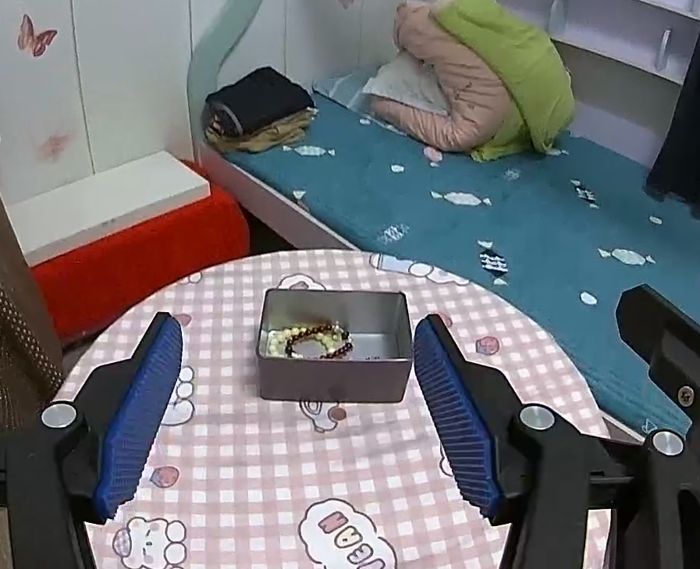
Tell me how far into the scene pixel x=180, y=73 sits, measured from the camera.
[a] 2065 millimeters
[b] 1404 millimeters
b
In this picture, how far from the camera is pixel x=78, y=349?
[a] 1269 millimeters
[b] 6938 millimeters
[c] 3939 millimeters
[d] 2236 millimeters
a
What's the 3D distance pixel x=38, y=12 to pixel x=78, y=349?
[a] 1003 millimeters
[b] 1883 millimeters
a
